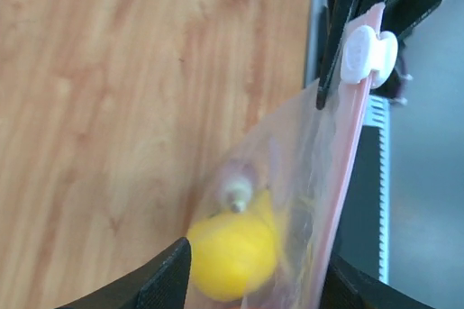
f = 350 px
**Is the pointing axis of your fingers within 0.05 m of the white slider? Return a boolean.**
false

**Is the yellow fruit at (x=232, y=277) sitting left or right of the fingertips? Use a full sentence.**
With respect to the fingers, the yellow fruit at (x=232, y=277) is located on the left.

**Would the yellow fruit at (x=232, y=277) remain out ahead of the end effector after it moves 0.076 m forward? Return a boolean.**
false

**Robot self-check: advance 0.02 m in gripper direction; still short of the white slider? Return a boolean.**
false

